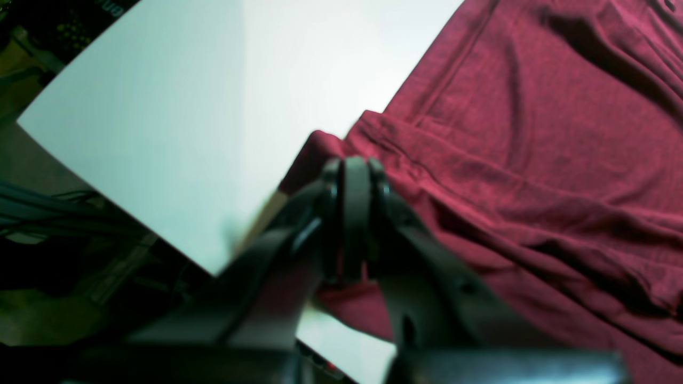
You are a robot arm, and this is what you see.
* **camera depth of point x=172, y=200:** 16.8 centimetres.
* **camera range to point x=121, y=225:** 66.7 centimetres.
* **straight-line distance point x=121, y=225 to point x=172, y=200:** 65.7 centimetres.
* **point x=362, y=69 z distance from camera:** 20.1 centimetres.
* **distance from camera to point x=320, y=111:** 19.0 centimetres.
* **camera range to point x=16, y=137:** 92.1 centimetres.
* **spatial distance point x=320, y=111 to point x=551, y=74:** 17.1 centimetres.
* **viewer distance to point x=532, y=91:** 20.5 centimetres.
